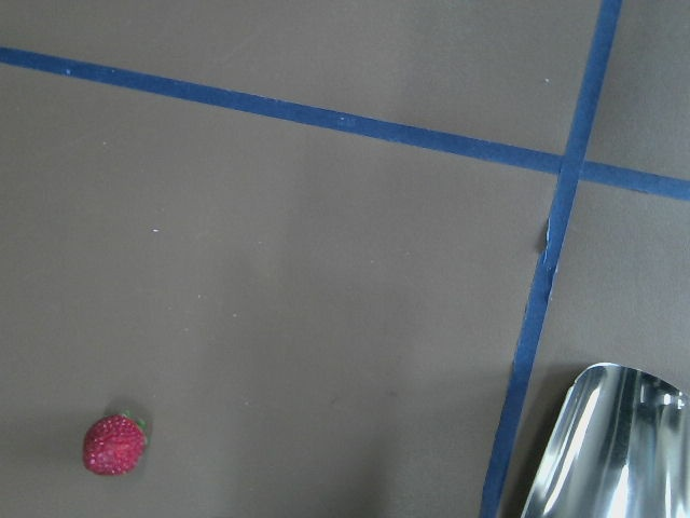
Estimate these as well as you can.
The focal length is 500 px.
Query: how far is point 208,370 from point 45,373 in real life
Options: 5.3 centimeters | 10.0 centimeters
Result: 10.0 centimeters
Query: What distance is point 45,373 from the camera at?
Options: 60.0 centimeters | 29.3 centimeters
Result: 29.3 centimeters
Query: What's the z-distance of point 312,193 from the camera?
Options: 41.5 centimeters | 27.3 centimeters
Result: 27.3 centimeters
